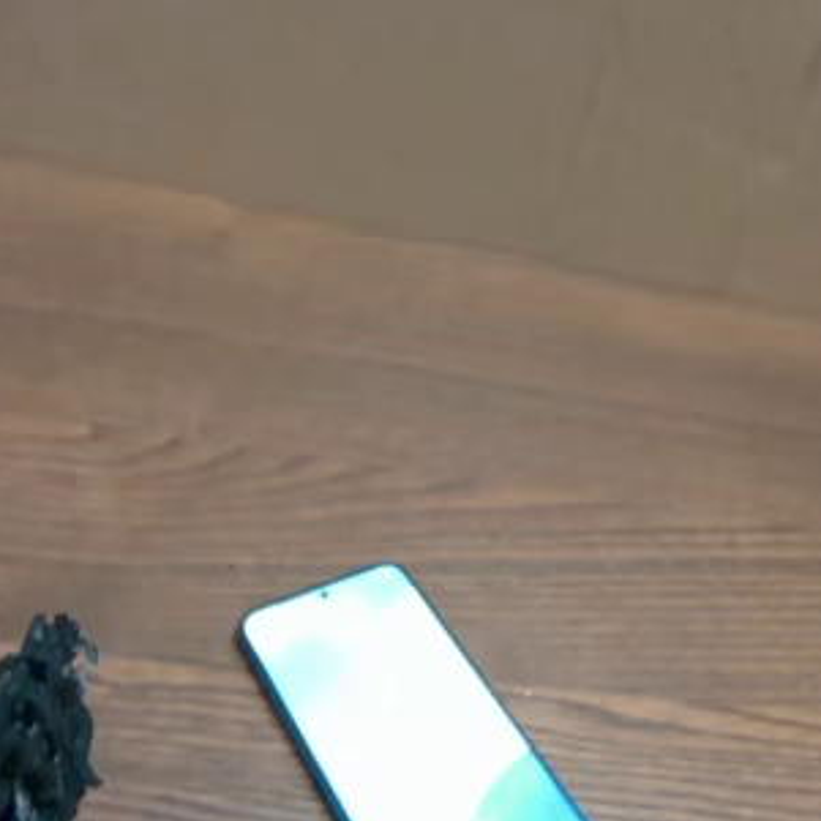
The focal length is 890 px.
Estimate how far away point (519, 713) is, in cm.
35.3
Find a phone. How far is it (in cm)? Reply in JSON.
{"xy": [448, 800], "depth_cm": 31.0}
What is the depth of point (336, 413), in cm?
46.8
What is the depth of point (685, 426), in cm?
54.9
